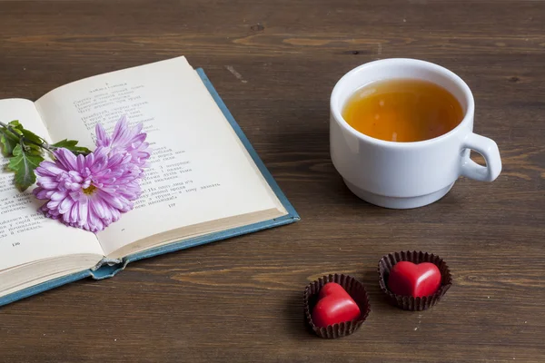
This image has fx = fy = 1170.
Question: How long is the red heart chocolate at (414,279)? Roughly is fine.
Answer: I'd put the red heart chocolate at (414,279) at 28 millimeters.

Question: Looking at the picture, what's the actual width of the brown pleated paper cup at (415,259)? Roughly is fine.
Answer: Approximately 41 millimeters.

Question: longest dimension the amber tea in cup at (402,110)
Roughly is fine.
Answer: It's 73 millimeters long.

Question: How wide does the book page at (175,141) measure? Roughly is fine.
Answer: Approximately 117 millimeters.

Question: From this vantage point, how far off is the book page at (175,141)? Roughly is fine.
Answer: Roughly 745 millimeters from the viewpoint.

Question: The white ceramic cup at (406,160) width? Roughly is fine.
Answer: Best guess: 103 millimeters.

